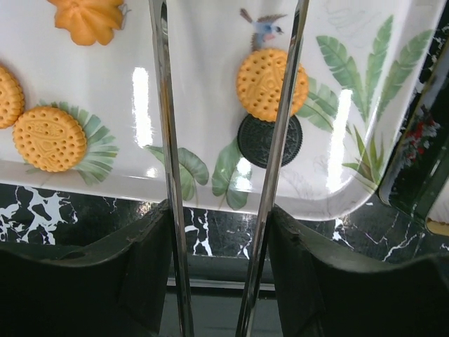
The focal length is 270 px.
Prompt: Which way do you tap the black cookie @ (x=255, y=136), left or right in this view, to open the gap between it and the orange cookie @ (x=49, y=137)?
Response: right

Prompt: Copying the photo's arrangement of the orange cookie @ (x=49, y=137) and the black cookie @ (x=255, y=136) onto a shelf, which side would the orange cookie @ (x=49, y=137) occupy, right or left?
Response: left

